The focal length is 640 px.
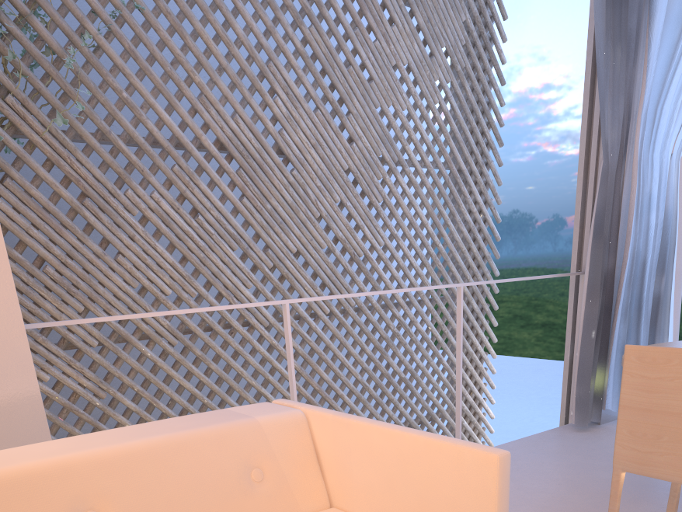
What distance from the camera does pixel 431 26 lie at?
4.32m

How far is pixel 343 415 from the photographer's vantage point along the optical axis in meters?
0.93

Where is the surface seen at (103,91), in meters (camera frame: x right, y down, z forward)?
(-0.94, -0.59, 3.01)

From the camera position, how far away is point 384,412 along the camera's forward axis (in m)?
4.04

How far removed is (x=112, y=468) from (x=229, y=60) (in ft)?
9.36

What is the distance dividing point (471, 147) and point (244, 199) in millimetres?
1807

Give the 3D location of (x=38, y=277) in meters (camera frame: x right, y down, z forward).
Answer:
(-1.17, 0.08, 2.67)

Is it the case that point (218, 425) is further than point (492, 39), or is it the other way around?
point (492, 39)

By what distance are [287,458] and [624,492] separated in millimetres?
968

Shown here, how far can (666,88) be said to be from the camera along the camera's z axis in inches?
81.7

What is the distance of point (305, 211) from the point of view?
3.62 meters

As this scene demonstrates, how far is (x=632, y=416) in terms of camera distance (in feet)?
3.41

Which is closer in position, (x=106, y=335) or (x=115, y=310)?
(x=115, y=310)

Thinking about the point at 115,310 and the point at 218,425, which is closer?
the point at 218,425

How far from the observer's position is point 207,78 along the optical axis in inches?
184

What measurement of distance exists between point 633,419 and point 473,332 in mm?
3692

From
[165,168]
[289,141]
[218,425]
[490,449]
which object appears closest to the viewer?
[490,449]

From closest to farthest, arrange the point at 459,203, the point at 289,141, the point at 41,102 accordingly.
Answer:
the point at 289,141 < the point at 41,102 < the point at 459,203

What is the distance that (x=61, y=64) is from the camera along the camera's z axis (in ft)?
9.56

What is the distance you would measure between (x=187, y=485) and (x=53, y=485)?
0.17 meters

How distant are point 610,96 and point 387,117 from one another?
6.75 feet

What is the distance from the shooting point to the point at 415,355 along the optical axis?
4174 mm

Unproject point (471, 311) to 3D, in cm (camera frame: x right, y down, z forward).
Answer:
(91, 36, 472)
